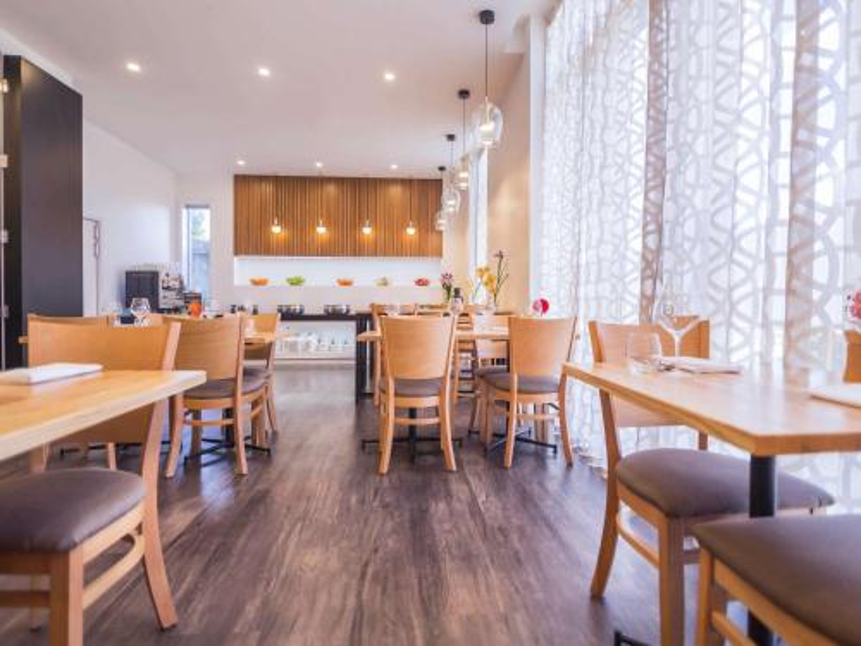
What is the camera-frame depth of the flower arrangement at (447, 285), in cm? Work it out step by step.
Edge pixels: (446, 272), (446, 302)
Actual size across the line of sight: about 36.7 cm
Apparent size = 302 - 272 = 30 px
Focal length: about 480 px
Depth = focal length * actual size / apparent size = 480 * 36.7 / 30 = 587.2 cm
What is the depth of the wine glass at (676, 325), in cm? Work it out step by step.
Edge pixels: (665, 283), (665, 354)
Actual size across the line of sight: about 32.0 cm
Apparent size = 354 - 283 = 71 px
Depth = focal length * actual size / apparent size = 480 * 32.0 / 71 = 216.3 cm
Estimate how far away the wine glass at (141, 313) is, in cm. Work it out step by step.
Edge pixels: (140, 297), (140, 325)
Actual size across the line of sight: about 19.9 cm
Apparent size = 325 - 297 = 28 px
Depth = focal length * actual size / apparent size = 480 * 19.9 / 28 = 341.1 cm
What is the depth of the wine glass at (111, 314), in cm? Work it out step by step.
Edge pixels: (110, 300), (110, 326)
Actual size across the line of sight: about 21.5 cm
Apparent size = 326 - 300 = 26 px
Depth = focal length * actual size / apparent size = 480 * 21.5 / 26 = 396.9 cm
